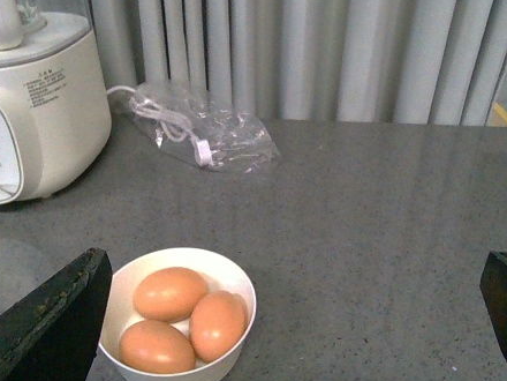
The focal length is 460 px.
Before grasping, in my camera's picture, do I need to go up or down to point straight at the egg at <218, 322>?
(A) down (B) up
A
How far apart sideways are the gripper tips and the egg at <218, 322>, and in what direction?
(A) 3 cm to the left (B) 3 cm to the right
A
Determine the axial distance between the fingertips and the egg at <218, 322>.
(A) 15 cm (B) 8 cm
A
